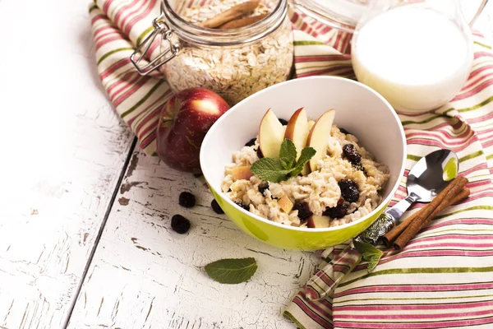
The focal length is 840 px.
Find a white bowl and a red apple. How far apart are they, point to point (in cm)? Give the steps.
White bowl: at (315, 103), depth ≈ 69.1 cm
Red apple: at (187, 127), depth ≈ 67.8 cm
Offset across the image ≈ 10.6 cm
Depth offset = 69.1 - 67.8 = 1.3 cm
Total distance = √(offset across the image² + depth offset²) = √(10.6² + 1.3²) = 10.7 cm
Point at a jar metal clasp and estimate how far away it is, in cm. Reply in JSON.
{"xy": [149, 41], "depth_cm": 78.0}
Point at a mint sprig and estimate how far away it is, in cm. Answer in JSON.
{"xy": [283, 163], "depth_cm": 62.5}
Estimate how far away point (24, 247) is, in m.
0.676
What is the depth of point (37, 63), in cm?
79.9
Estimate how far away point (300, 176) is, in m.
0.640
